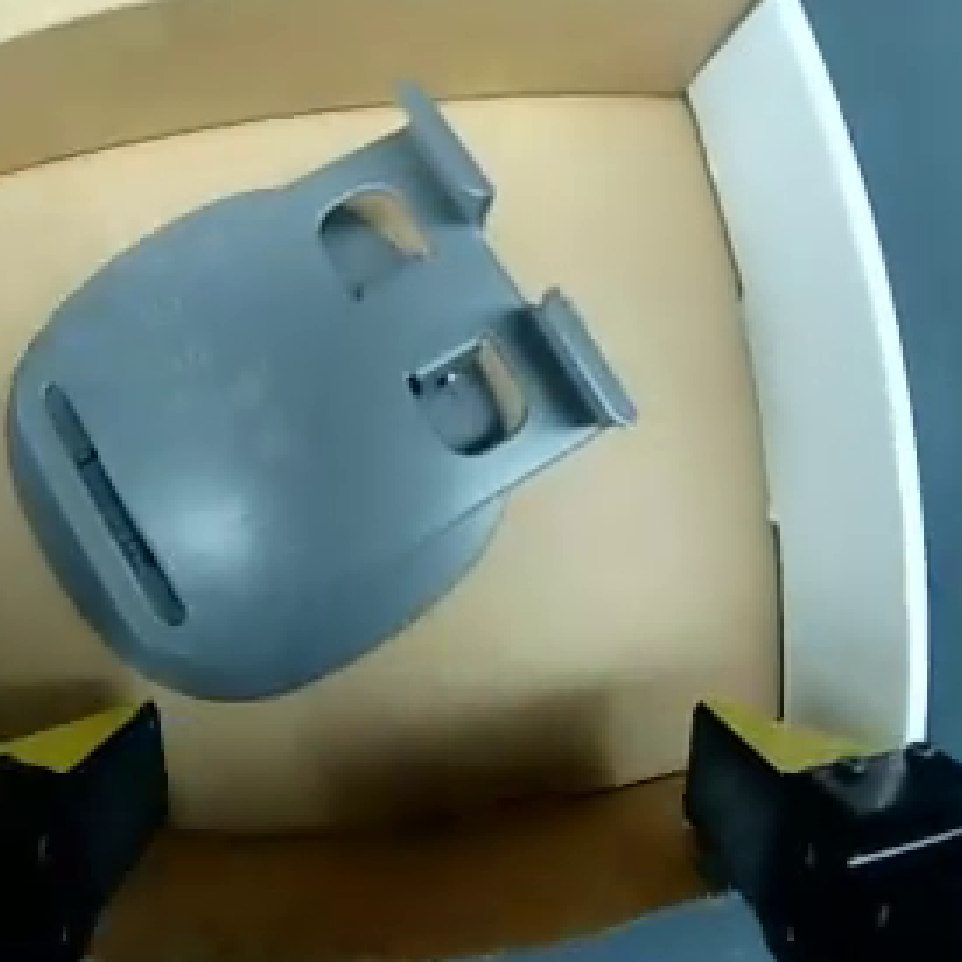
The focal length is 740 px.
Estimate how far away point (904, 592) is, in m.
0.107
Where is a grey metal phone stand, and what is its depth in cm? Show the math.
Pixel: (278, 421)
Edges: (171, 225), (423, 608)
Apparent size = √((423 - 171)² + (608 - 225)²) = 458 px
True size ≈ 8.0 cm
Depth = focal length × true size / apparent size = 740 × 8.0 / 458 = 12.9 cm
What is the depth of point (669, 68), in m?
0.131
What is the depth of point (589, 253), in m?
0.135
